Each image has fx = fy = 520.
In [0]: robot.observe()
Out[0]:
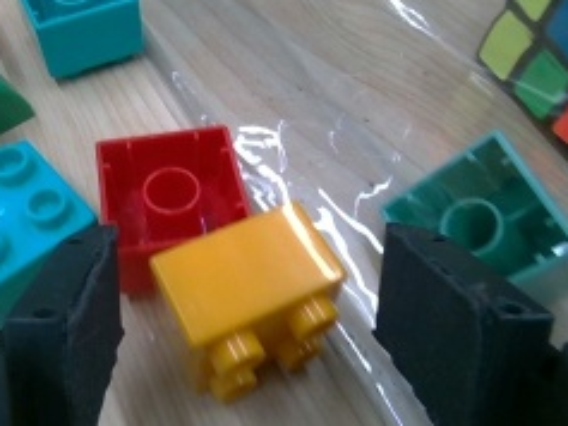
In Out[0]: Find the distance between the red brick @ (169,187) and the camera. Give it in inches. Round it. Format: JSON {"value_in": 5}
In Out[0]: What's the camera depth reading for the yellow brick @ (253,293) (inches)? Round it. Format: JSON {"value_in": 4}
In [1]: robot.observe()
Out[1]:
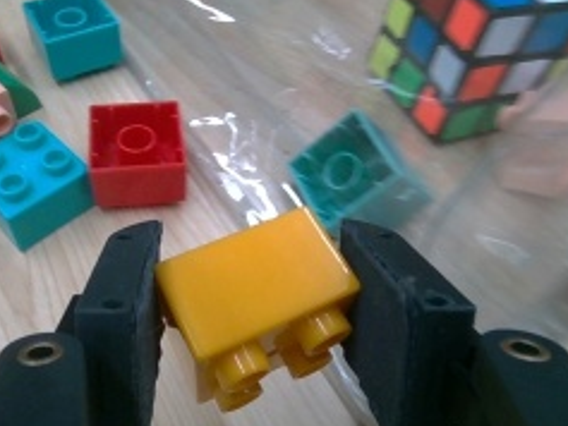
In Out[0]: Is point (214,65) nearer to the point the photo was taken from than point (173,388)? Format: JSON {"value": false}
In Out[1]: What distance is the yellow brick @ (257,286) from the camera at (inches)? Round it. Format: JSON {"value_in": 3}
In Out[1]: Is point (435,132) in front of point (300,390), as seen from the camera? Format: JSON {"value": false}
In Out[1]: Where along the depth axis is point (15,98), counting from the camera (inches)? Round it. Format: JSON {"value_in": 7}
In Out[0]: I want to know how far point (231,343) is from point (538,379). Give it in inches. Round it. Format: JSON {"value_in": 2}
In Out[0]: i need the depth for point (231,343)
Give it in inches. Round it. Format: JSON {"value_in": 4}
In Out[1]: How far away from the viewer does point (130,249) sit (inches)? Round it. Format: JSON {"value_in": 3}
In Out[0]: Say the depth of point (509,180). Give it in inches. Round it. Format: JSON {"value_in": 5}
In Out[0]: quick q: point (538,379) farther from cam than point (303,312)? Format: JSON {"value": false}
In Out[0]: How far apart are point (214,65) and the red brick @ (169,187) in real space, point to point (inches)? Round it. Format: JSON {"value_in": 3}
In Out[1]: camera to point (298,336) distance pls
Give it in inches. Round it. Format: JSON {"value_in": 4}
